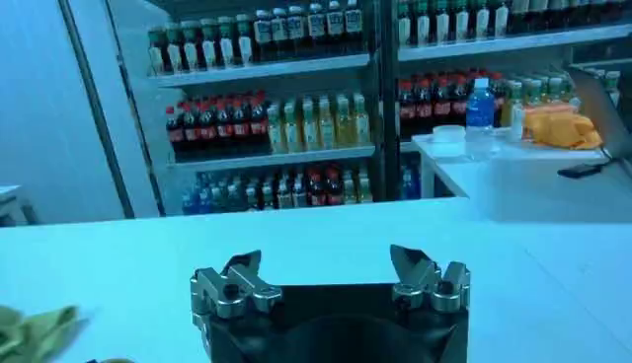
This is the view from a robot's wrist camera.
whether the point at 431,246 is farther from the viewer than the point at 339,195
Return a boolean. False
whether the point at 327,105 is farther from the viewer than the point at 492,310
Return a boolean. True
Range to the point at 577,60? 1206 millimetres.
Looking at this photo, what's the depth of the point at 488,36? 1182 millimetres.
